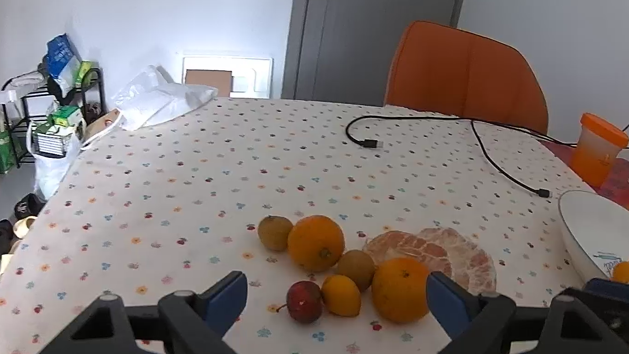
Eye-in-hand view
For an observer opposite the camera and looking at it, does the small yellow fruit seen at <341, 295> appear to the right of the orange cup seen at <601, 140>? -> yes
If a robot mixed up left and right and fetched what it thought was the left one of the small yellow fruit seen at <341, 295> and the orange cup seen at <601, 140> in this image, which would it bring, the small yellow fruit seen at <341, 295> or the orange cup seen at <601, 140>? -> the orange cup
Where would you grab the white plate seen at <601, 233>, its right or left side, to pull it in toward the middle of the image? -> left
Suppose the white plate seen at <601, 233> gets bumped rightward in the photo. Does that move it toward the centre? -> no
